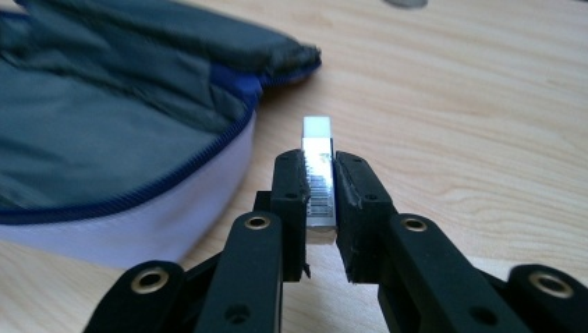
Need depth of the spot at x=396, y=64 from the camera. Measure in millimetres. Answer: 233
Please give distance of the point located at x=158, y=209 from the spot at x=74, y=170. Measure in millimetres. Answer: 83
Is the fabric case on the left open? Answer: Yes, it is open.
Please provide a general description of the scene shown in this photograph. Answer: A black gripper holds a small, narrow, pale rectangular object with a barcode-like pattern above a light wood-grain surface. To the left is an open fabric case with a dark grey interior, pale sides and dark blue trim. Part of a round grey item is visible at the top edge.
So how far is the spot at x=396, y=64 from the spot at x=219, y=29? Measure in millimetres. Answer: 134
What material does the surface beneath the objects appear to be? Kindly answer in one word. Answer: Wood
